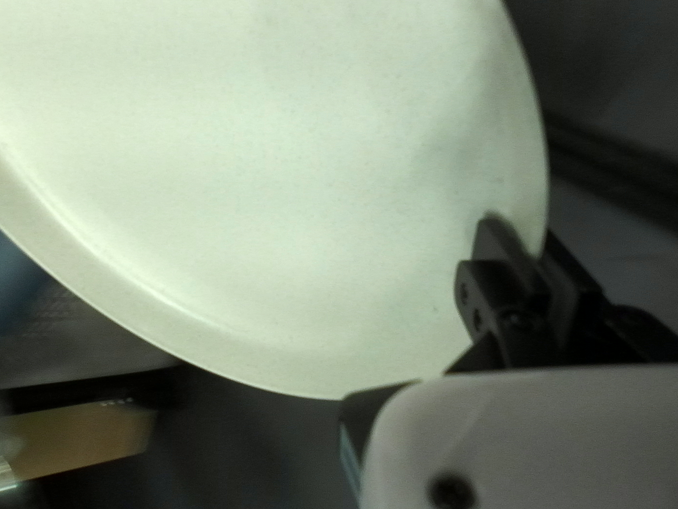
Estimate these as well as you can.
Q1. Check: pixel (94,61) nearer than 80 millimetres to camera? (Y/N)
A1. N

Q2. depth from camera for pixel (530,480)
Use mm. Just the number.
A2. 69

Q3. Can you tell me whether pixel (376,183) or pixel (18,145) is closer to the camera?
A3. pixel (376,183)

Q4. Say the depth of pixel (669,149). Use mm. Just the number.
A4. 304

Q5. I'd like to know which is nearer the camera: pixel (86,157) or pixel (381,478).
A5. pixel (381,478)

